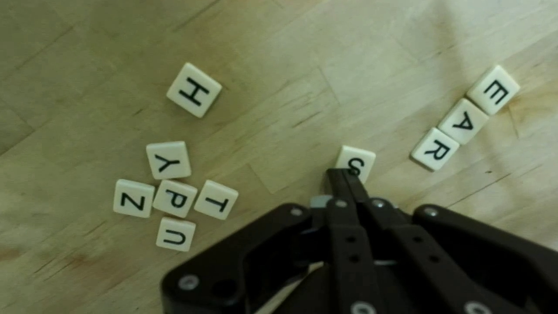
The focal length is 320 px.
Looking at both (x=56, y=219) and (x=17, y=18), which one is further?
(x=56, y=219)

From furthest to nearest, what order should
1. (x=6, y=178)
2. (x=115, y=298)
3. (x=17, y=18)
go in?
(x=115, y=298) → (x=6, y=178) → (x=17, y=18)

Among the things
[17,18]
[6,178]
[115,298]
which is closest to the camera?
[17,18]

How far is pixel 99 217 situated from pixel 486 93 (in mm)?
211

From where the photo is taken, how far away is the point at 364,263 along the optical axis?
0.086 meters

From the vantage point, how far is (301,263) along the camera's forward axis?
0.123 m

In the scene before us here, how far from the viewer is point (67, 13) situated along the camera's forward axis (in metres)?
0.134

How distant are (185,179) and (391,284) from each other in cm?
11.7

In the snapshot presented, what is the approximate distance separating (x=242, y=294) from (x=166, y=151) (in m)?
0.093

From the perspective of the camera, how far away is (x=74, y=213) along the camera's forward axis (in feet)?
0.566

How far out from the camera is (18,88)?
14.4 centimetres

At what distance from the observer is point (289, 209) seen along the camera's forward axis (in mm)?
120

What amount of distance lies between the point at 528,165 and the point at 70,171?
9.74 inches

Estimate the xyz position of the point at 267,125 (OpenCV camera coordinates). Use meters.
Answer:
(-0.007, -0.016, 0.160)

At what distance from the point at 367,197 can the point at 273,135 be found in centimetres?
5.6

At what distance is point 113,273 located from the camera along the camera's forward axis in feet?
0.628

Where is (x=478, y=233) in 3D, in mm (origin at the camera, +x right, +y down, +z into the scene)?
(66, 25, 107)

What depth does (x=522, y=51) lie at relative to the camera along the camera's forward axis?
154mm

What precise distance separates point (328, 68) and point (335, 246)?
3.50 inches

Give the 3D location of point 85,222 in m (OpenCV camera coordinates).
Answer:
(-0.107, 0.035, 0.175)

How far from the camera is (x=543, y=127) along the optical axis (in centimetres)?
17.2

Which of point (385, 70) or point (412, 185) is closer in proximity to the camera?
point (385, 70)
